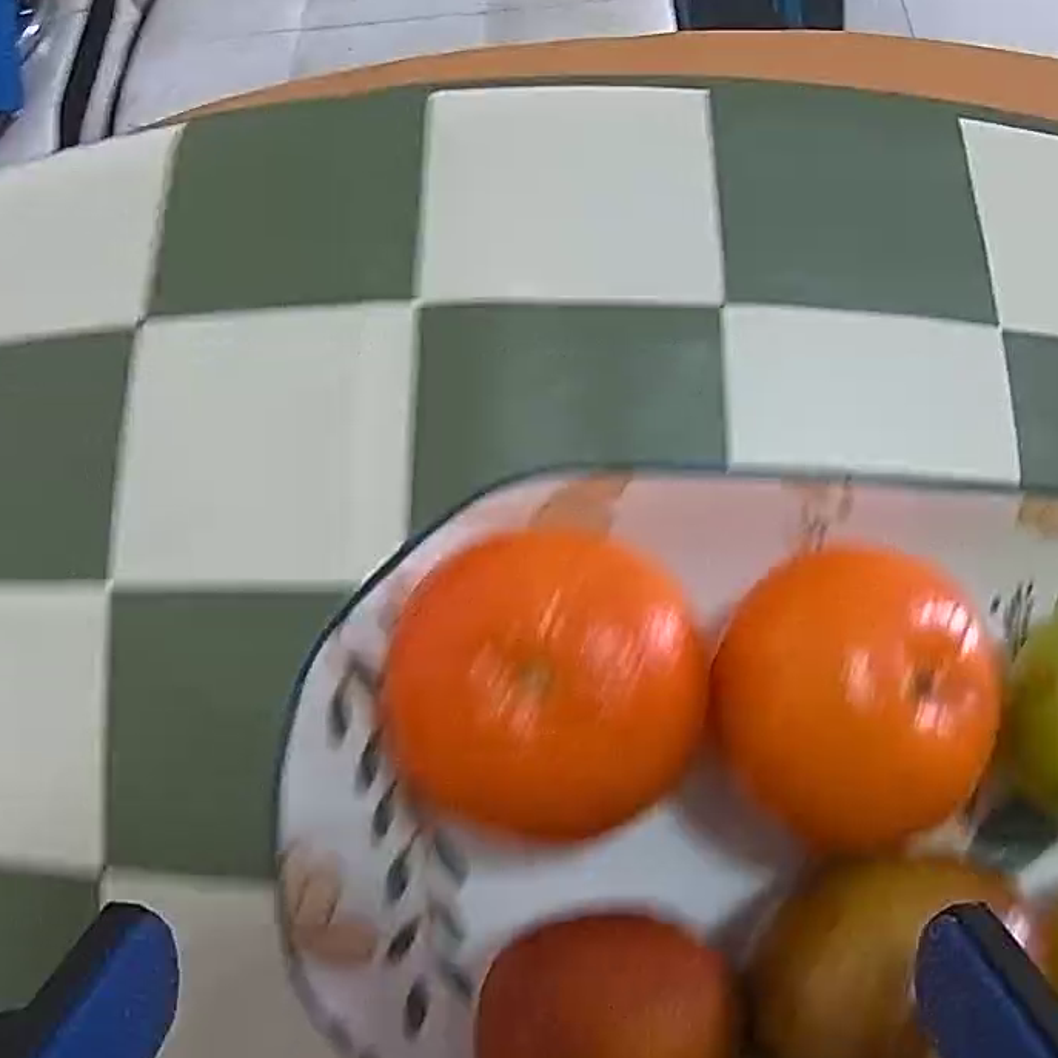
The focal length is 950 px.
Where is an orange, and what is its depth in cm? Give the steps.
Pixel: (547, 659)
Edges: (389, 651), (706, 715)
Apparent size = √((706 − 389)² + (715 − 651)²) = 323 px
True size ≈ 6.1 cm
Depth = focal length × true size / apparent size = 950 × 6.1 / 323 = 17.9 cm
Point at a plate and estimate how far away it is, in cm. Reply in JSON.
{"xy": [393, 897], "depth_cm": 20.6}
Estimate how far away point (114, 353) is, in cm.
24.0
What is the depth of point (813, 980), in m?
0.161
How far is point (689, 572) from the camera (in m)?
0.211
